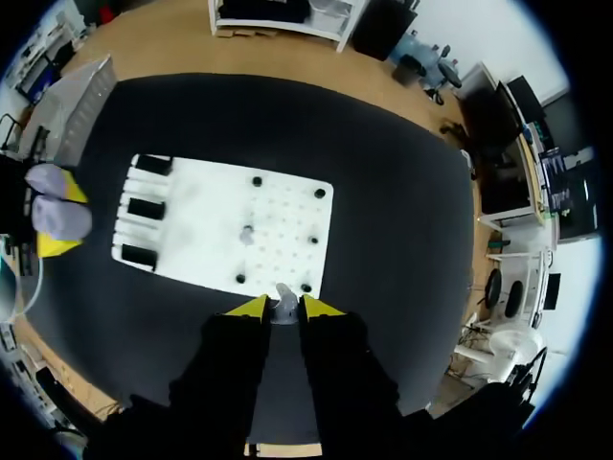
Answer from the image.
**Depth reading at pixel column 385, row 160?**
0.297 meters.

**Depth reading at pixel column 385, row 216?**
0.284 meters.

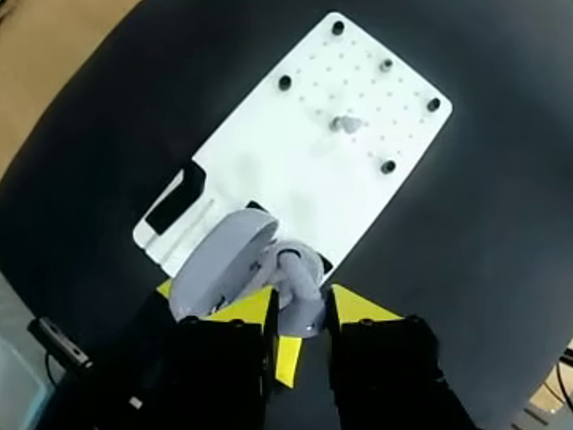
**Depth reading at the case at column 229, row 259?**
0.105 meters.

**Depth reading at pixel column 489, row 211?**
0.300 meters.

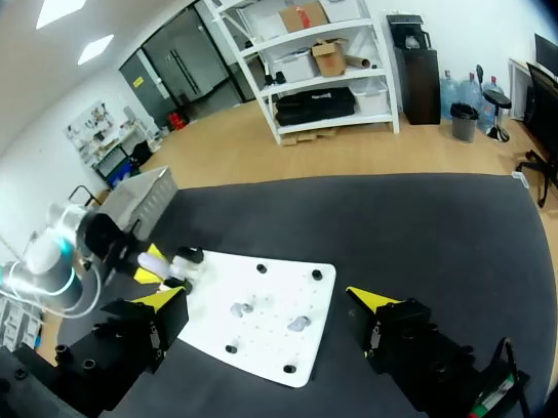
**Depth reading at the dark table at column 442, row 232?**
0.239 meters.

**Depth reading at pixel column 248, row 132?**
2.638 meters.

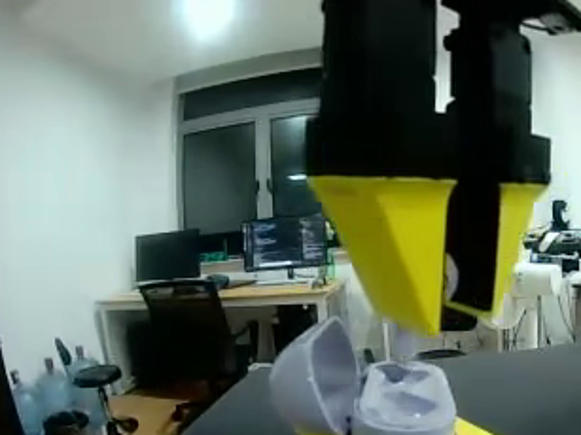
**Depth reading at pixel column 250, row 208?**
3.318 meters.

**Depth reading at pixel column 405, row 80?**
0.070 meters.

